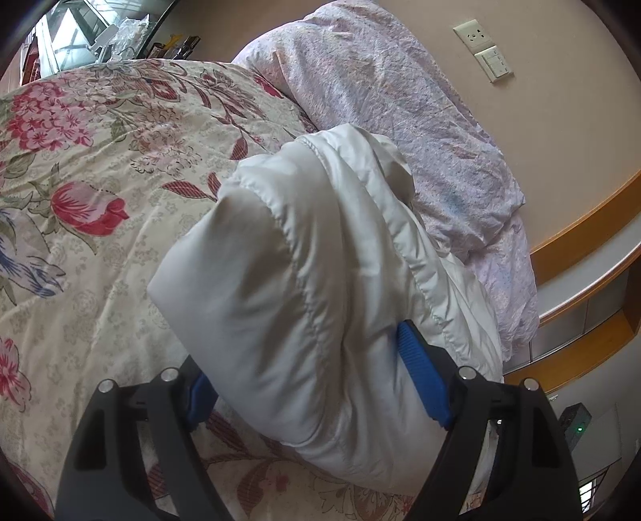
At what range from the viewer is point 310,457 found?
0.084m

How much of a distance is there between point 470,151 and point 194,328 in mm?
531

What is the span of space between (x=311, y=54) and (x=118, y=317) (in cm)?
45.4

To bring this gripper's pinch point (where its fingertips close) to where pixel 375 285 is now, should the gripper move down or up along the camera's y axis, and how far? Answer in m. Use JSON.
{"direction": "up", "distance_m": 0.024}

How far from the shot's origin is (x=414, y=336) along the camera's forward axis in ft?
0.335

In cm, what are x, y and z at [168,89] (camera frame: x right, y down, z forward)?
(-13.2, -15.0, 14.6)

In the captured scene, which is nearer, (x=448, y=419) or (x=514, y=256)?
(x=448, y=419)

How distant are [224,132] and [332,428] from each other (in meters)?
0.226

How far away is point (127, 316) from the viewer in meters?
0.082

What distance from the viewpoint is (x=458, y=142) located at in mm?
388

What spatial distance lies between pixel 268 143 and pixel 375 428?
266 millimetres

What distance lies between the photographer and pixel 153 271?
101 mm

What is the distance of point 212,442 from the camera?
0.083 meters

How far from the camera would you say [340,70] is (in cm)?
32.8

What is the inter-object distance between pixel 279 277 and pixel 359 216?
0.056 m

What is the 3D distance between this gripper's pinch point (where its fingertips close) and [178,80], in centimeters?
25.5

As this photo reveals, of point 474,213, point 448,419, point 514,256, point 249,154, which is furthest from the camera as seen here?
point 514,256

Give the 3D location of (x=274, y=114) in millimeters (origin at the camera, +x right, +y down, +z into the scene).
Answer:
(-62, -201, 291)

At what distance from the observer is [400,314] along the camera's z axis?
0.399ft

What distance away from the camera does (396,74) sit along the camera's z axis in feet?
1.128

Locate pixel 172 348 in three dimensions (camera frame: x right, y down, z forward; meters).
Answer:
(-0.066, 0.039, 0.092)

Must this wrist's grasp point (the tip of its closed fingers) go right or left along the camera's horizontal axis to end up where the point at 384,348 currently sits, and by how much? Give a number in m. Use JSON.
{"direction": "right", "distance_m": 0.031}

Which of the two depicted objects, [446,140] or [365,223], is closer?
[365,223]

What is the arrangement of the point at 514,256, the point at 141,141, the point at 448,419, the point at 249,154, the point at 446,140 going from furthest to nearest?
the point at 514,256
the point at 446,140
the point at 249,154
the point at 141,141
the point at 448,419

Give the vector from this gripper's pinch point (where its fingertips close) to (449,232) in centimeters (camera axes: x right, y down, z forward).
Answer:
(25.4, -9.2, 30.1)

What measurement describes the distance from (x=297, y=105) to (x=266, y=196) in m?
0.401

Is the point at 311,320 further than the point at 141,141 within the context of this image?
No
